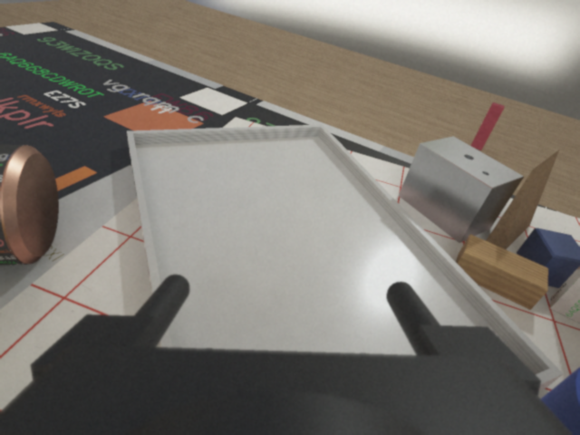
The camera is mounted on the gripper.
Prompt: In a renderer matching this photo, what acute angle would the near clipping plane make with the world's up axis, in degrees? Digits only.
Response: 38

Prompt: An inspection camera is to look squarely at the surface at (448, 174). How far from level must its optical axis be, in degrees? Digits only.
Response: 0

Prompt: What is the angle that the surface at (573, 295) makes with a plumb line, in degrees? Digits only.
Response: 0

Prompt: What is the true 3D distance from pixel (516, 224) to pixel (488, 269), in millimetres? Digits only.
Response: 65

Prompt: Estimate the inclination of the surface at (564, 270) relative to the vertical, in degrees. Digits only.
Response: 0

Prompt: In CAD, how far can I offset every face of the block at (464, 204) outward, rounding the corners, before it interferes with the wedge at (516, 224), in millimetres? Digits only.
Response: 5

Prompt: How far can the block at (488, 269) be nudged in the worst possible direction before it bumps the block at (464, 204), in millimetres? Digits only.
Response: 14

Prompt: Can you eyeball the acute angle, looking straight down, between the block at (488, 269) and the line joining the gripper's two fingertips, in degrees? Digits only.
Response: 30

